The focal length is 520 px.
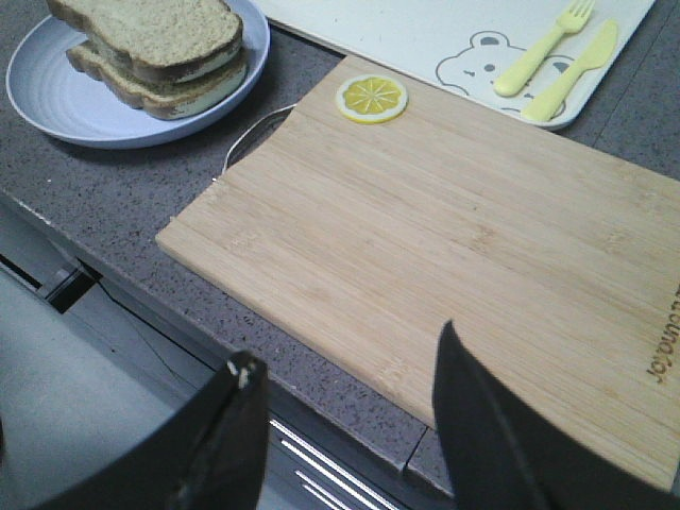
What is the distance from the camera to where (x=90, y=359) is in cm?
123.5

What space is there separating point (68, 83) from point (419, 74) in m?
0.313

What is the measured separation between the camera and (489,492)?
67mm

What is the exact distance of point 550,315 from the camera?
1.029 ft

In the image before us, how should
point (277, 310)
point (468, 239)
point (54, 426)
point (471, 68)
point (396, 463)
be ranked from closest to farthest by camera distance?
point (396, 463) → point (277, 310) → point (468, 239) → point (471, 68) → point (54, 426)

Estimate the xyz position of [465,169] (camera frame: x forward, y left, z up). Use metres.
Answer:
(0.384, -0.095, 0.054)

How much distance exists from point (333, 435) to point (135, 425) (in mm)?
975

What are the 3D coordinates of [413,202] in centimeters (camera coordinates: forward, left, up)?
(36.8, -5.4, 2.8)

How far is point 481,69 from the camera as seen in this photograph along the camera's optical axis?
46.8 centimetres

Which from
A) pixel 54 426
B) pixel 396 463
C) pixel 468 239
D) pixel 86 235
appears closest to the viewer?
pixel 396 463

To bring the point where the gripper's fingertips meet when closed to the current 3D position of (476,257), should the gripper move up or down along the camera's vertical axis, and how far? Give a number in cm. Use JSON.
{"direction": "up", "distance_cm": 2.2}

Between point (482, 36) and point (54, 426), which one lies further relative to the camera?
point (54, 426)

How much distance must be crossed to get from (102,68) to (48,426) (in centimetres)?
99.2

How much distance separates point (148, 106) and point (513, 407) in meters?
0.413

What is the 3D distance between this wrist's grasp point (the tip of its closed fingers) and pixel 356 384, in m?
0.202

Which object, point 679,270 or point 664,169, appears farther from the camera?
point 664,169

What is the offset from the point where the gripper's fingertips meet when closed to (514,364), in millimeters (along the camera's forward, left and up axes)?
(181, -98, -37)

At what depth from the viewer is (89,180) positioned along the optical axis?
413 mm

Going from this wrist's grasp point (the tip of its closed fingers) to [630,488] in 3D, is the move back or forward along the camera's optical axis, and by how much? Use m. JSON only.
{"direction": "back", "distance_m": 0.054}

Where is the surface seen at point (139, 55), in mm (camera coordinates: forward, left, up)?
(406, 152, 144)

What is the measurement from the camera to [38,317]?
130.4cm

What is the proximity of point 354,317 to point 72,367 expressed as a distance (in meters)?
1.129

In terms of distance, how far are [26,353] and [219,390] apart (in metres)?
1.382

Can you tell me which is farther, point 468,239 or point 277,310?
point 468,239

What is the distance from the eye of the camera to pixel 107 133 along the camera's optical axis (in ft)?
1.428

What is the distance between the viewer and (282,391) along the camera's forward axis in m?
0.318

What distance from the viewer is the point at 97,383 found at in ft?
3.945
